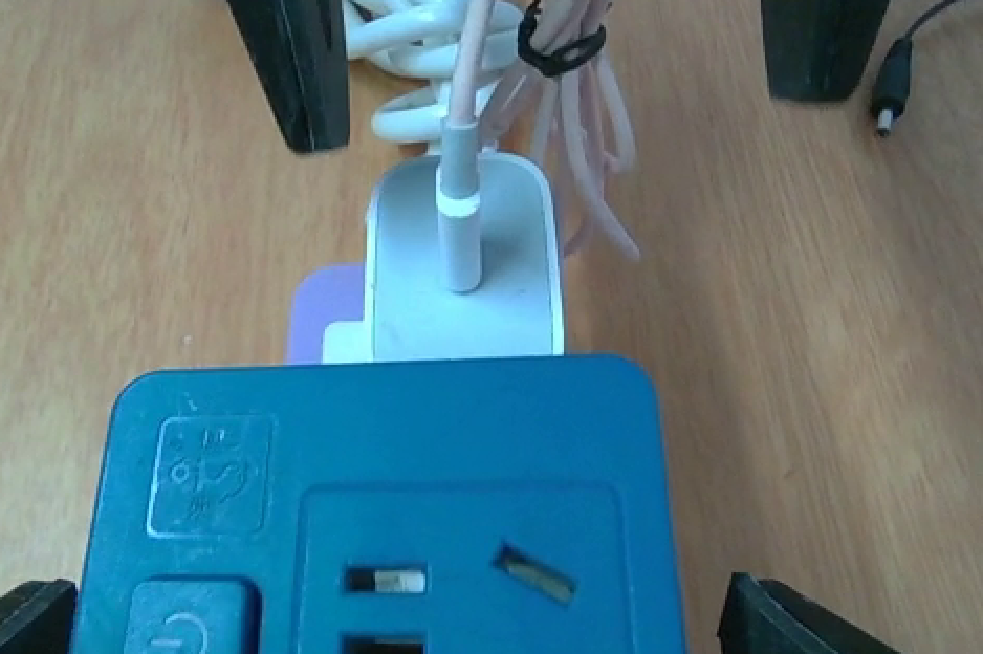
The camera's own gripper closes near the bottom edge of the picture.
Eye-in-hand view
Distance, please: fingertips to the dark blue plug-in adapter at x=380, y=602. Tell me briefly.
=> Around 0.8 inches, I'd say.
